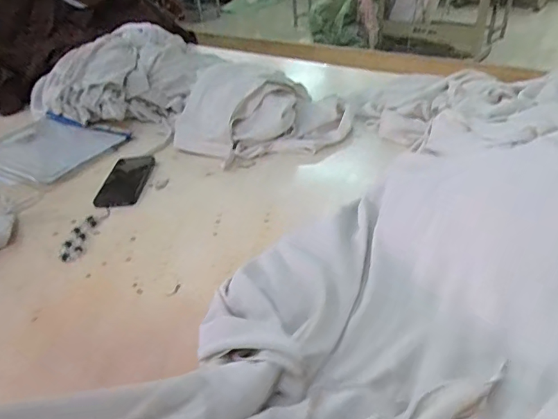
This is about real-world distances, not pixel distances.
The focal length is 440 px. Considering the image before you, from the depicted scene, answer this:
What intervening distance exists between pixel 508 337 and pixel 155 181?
2.049 feet

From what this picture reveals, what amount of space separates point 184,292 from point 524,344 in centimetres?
39.5

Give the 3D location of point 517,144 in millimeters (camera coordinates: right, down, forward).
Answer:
(334, -91, 626)

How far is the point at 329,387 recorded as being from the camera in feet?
1.462

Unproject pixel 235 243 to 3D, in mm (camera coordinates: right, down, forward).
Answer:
(-64, 50, 645)

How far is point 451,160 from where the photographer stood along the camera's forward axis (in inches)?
25.91

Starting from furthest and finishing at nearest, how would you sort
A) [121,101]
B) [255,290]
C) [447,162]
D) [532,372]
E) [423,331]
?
[121,101] → [447,162] → [255,290] → [423,331] → [532,372]

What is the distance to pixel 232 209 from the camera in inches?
28.56

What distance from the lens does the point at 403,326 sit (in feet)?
1.648

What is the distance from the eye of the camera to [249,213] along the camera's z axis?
71.3 cm

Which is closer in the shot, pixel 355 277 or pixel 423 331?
pixel 423 331

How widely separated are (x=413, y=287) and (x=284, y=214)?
0.245 m

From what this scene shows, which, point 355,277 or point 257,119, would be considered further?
point 257,119

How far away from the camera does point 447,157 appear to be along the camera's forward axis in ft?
2.190

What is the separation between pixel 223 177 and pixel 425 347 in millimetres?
475

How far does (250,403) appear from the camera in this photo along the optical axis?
15.99 inches

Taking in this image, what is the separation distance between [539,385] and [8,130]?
1170mm

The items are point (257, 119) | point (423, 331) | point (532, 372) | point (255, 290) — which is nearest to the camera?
point (532, 372)

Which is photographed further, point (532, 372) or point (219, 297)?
point (219, 297)

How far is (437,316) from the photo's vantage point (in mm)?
488

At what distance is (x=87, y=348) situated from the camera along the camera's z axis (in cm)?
53.1

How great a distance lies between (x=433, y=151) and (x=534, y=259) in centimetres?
26.5

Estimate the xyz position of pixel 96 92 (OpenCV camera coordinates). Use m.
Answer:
(-0.393, -0.251, 0.952)
